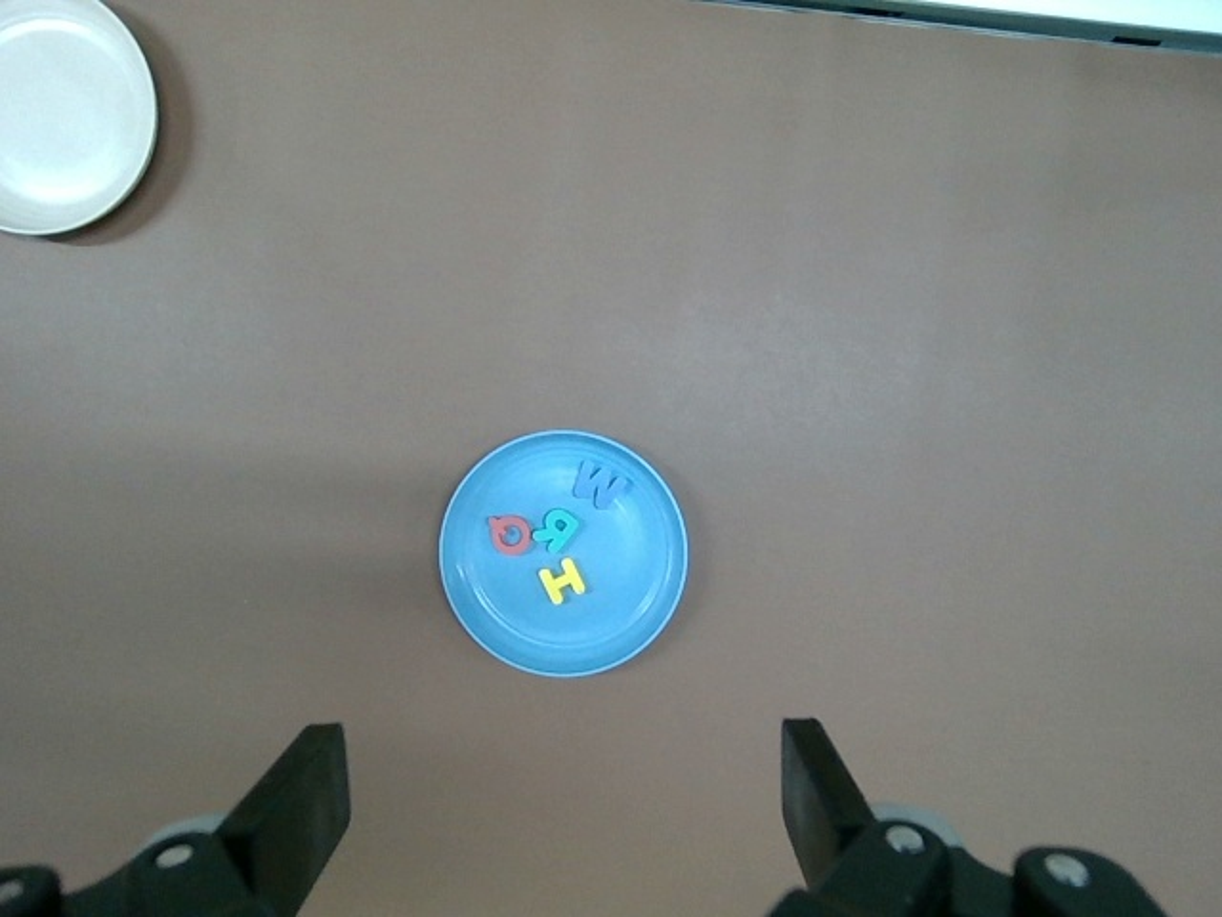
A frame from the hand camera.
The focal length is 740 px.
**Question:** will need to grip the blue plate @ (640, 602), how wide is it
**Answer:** 19.7 cm

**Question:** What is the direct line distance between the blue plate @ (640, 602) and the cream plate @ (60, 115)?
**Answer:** 62.0 cm

